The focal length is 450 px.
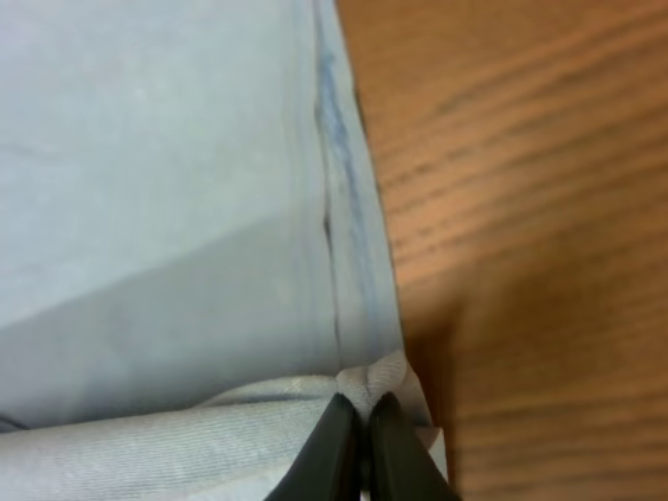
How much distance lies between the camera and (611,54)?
0.495ft

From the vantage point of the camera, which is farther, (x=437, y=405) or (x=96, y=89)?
(x=96, y=89)

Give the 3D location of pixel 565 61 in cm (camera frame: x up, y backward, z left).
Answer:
(6.8, -15.6, -8.3)

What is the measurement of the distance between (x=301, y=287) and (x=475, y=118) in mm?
95

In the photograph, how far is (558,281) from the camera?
6.21 inches

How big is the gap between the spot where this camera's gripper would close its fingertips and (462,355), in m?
0.086

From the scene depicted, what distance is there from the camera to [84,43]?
21.8 centimetres

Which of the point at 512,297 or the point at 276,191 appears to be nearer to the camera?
the point at 512,297

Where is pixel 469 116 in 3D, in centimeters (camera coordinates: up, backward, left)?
(5.0, -16.6, -5.1)

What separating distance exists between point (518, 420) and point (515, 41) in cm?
14.0

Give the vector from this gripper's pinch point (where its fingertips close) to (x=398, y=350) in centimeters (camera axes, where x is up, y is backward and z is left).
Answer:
(-0.4, -8.0, -1.9)

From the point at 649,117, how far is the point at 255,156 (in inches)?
5.86

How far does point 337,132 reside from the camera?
0.597 feet

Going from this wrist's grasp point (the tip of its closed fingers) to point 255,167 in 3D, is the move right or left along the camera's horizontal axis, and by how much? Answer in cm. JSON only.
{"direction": "left", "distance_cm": 3.9}

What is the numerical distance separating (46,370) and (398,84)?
0.700 feet

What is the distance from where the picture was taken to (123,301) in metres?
0.214

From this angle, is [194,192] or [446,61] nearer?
[446,61]

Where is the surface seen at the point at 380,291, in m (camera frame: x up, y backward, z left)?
(-0.016, -0.177, -0.019)

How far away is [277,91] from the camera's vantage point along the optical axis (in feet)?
0.620

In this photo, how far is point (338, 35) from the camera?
7.12 inches

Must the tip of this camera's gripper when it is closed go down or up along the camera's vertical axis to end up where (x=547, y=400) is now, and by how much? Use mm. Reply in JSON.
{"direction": "down", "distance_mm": 20}

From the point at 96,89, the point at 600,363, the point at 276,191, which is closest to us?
the point at 600,363

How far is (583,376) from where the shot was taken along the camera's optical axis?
0.156 metres

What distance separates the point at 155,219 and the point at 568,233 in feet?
0.566

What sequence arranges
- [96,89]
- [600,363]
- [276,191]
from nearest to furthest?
[600,363] < [276,191] < [96,89]

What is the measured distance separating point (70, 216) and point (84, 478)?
119mm

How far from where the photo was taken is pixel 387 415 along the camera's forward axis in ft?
0.254
